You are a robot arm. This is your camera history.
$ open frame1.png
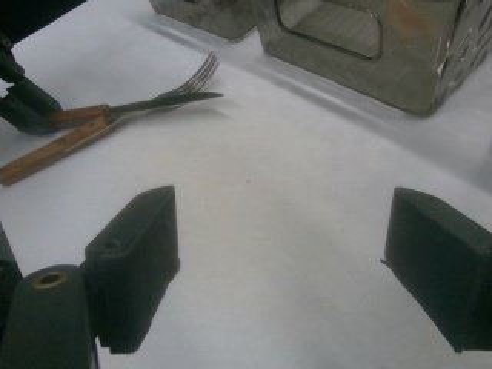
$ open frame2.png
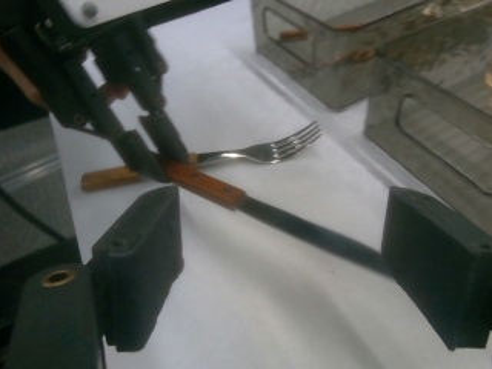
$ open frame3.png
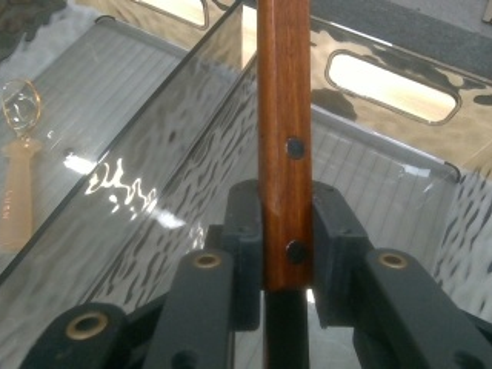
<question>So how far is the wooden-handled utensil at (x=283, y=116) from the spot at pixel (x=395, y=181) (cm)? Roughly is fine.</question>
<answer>19 centimetres</answer>
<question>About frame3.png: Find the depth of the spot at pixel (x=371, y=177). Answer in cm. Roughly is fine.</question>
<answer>24 centimetres</answer>
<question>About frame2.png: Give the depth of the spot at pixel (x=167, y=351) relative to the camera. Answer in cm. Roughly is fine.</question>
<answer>19 centimetres</answer>
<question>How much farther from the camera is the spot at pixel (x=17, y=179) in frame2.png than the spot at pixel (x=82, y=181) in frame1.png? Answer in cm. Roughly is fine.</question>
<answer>101 centimetres</answer>
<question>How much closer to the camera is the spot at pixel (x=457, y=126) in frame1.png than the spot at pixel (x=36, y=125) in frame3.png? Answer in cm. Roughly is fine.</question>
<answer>6 centimetres</answer>
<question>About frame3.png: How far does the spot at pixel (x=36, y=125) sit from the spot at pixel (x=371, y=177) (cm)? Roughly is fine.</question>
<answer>25 centimetres</answer>
